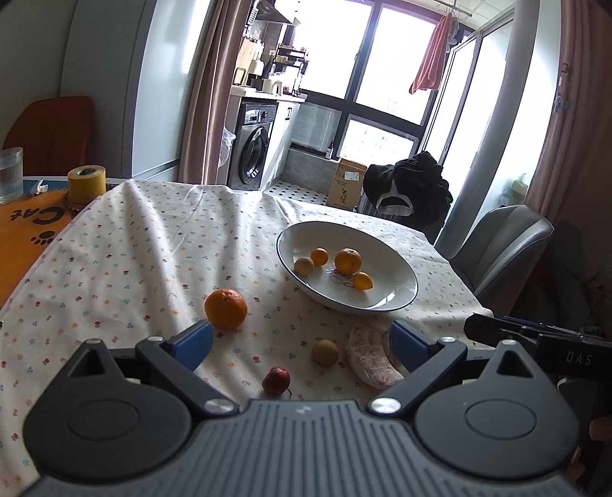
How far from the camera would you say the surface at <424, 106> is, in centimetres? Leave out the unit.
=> 236.0
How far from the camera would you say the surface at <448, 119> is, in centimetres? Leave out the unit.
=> 194.1
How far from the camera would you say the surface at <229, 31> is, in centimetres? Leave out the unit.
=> 94.0
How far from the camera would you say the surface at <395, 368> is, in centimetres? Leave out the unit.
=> 28.7
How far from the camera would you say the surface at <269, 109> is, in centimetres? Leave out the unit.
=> 188.1
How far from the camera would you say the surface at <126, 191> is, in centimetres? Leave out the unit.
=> 45.6
